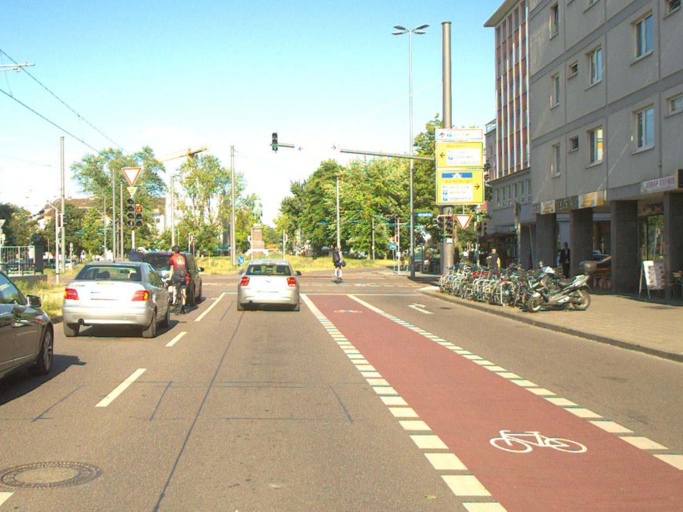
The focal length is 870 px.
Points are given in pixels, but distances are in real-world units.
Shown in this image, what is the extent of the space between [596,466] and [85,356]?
8.71m

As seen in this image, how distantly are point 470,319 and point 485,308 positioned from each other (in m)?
3.83

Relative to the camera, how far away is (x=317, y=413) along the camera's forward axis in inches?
338

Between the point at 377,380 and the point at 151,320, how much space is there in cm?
632

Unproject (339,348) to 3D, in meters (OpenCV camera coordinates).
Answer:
(-0.04, 1.51, 14.73)

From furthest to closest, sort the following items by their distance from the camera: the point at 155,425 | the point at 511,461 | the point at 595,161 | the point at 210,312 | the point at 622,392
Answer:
the point at 595,161 > the point at 210,312 > the point at 622,392 > the point at 155,425 > the point at 511,461

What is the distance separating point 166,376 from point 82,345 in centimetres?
449

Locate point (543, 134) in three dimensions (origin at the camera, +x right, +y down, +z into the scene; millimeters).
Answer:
(8851, -5101, 38602)

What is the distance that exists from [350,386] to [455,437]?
9.75 ft

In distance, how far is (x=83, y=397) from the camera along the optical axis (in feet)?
30.9

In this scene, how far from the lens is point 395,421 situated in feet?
27.2

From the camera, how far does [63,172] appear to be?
71.9 metres

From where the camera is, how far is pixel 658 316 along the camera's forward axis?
67.5 ft

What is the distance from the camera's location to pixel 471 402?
368 inches

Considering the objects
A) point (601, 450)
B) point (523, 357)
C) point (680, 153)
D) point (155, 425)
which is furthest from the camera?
point (680, 153)

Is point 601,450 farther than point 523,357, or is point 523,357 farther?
point 523,357

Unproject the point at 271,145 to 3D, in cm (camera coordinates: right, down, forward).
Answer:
(-328, -492, 4031)

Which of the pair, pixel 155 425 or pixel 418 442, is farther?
pixel 155 425

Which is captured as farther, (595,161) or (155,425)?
(595,161)

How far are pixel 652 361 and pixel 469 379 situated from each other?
3.89m

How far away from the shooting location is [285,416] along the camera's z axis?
8427 mm

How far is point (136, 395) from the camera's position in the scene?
31.2ft

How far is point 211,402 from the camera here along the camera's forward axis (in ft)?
30.1
